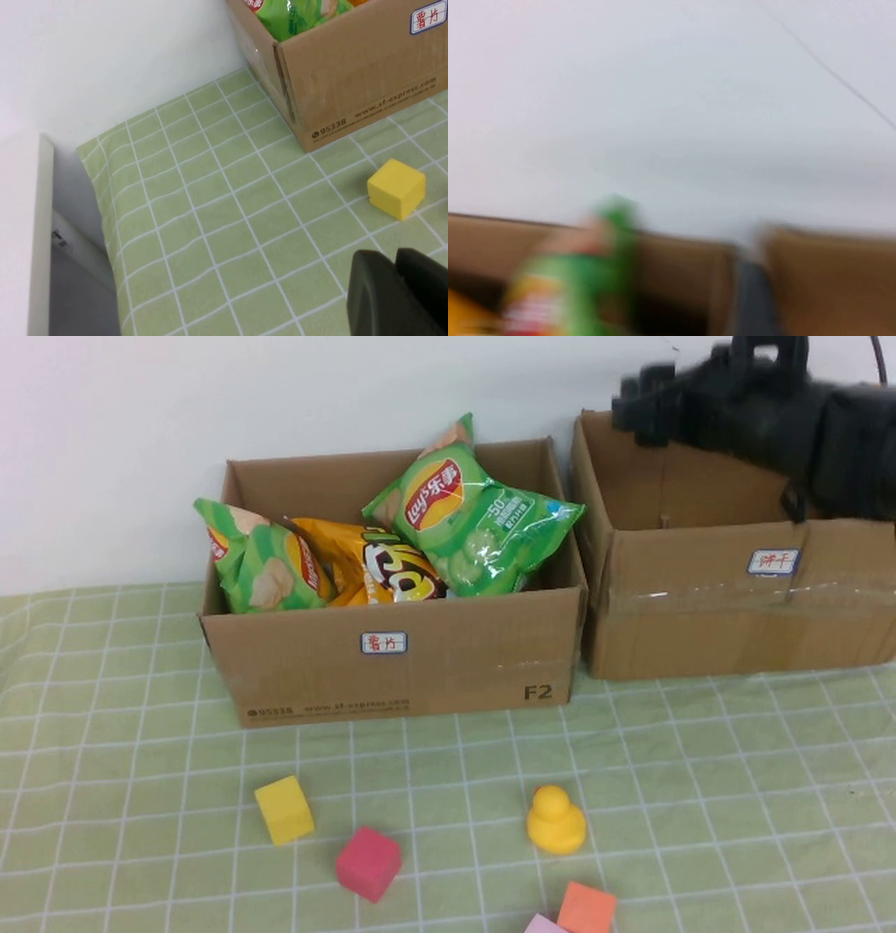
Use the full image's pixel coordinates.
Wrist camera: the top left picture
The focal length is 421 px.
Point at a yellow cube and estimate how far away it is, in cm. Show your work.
Pixel: (396, 188)
Edges: (373, 174), (421, 202)
Apparent size = sqrt((421 - 373)^2 + (202 - 174)^2) = 56 px
True size: about 5.3 cm
Distance = focal length * true size / apparent size = 421 * 5.3 / 56 = 39.8 cm
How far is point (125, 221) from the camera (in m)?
0.510
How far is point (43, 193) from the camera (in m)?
0.561
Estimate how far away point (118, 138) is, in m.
0.619
